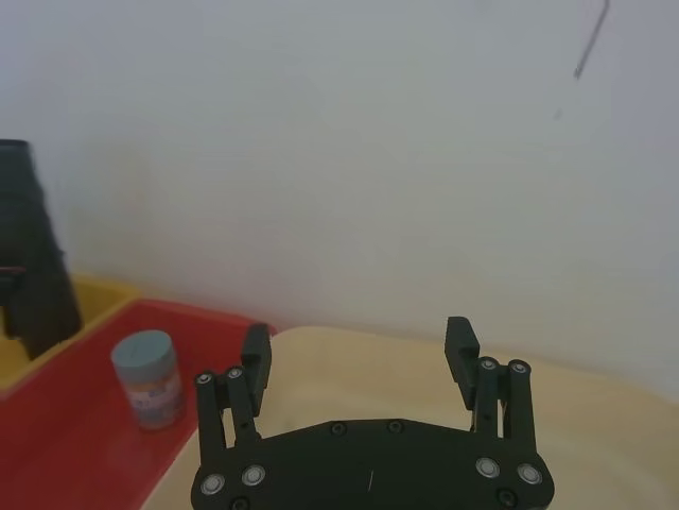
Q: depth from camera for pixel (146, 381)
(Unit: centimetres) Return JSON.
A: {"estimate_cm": 35.6}
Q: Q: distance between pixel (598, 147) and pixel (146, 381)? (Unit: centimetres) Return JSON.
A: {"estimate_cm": 40.4}
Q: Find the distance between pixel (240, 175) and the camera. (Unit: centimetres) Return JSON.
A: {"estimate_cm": 40.5}
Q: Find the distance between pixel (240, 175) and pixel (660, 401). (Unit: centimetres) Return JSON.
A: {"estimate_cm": 40.7}
